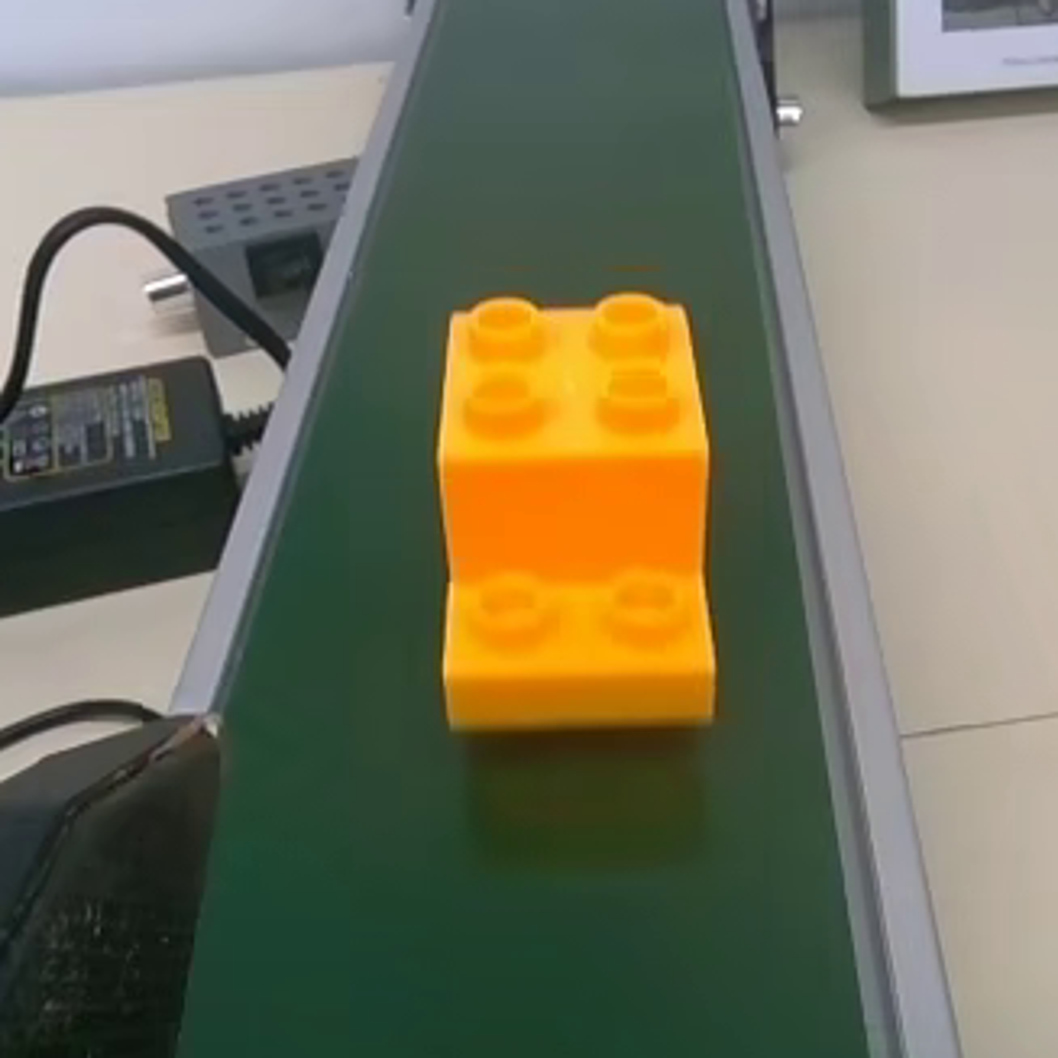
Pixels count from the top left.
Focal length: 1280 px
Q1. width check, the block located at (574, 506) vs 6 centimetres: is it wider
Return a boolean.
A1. false

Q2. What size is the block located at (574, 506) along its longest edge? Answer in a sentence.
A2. The object referred to as the block located at (574, 506) is roughly 5.4 centimetres long.

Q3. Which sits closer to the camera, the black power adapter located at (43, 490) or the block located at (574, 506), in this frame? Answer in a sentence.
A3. From the camera's viewpoint, the closer of the black power adapter located at (43, 490) and the block located at (574, 506) is the block.

